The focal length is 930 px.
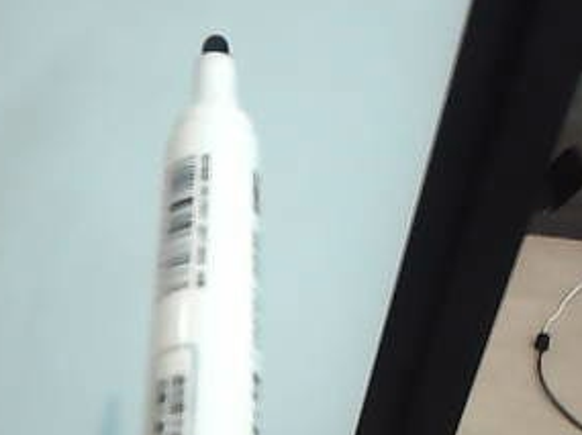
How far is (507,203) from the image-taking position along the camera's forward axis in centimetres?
31.7

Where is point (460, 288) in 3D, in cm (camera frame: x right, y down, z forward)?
(6.1, 2.6, 33.6)

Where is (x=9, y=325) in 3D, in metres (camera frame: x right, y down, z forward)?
(-0.109, 0.042, 0.354)

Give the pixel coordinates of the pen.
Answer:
(207, 409)

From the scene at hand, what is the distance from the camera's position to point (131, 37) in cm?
30.1

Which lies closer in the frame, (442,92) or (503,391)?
(442,92)

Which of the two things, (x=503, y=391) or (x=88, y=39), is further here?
(x=503, y=391)

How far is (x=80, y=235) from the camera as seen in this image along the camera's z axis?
336 mm

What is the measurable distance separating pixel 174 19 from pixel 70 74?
39 millimetres

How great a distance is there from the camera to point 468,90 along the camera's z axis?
0.309 meters

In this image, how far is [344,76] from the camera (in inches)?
12.19

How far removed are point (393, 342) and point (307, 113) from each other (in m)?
0.101

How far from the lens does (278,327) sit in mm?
359

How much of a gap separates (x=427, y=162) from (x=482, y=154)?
0.020 m

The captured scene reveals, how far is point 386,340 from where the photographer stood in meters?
0.360

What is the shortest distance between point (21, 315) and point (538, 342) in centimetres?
166.8

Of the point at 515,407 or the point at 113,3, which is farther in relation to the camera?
the point at 515,407

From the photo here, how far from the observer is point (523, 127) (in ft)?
0.997
